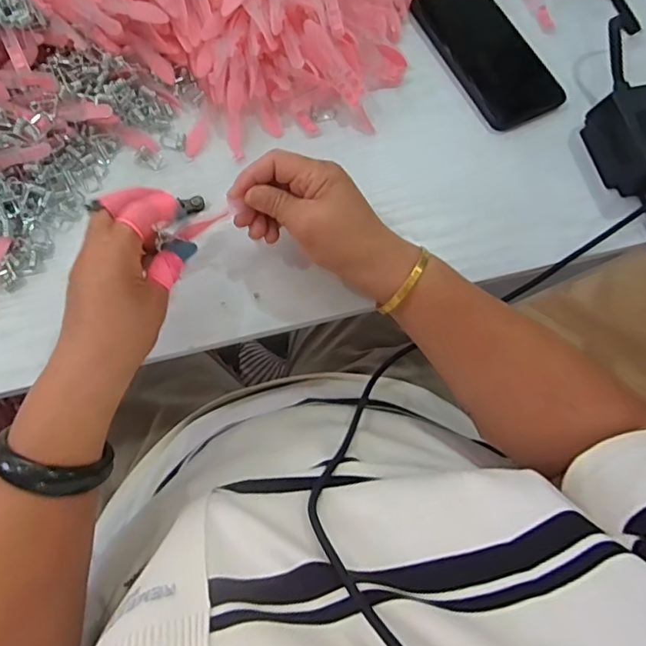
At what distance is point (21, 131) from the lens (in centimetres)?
35.4

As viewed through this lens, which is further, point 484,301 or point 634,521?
point 484,301

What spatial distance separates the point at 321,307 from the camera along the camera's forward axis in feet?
1.324

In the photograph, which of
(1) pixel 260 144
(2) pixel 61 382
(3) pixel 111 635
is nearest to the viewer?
(3) pixel 111 635

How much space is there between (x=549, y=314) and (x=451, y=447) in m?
1.015

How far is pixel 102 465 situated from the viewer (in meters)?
0.326

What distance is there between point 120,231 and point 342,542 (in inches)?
8.36

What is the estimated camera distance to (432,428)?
1.440ft

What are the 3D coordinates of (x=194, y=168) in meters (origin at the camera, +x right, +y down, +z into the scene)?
(-0.112, -0.134, 0.414)

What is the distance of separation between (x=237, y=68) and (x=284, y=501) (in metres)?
0.335

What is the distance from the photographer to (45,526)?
295mm

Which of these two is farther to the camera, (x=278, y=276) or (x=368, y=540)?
(x=278, y=276)

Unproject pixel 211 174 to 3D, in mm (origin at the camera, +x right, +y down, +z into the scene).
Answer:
(-97, -128, 415)

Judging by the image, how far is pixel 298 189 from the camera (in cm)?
35.1

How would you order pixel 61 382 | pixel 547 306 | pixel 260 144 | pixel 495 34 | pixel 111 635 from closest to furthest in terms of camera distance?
pixel 111 635 < pixel 61 382 < pixel 260 144 < pixel 495 34 < pixel 547 306

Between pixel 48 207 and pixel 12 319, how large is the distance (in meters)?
0.094

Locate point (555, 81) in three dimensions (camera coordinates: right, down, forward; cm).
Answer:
(21.0, -22.6, 47.8)

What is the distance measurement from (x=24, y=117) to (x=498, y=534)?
415mm

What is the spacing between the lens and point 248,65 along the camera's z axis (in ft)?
1.336

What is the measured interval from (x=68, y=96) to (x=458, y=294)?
34.3 cm

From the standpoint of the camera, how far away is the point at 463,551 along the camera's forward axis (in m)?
0.281

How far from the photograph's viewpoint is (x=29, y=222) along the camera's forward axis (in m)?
0.376

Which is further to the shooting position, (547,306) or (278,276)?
(547,306)
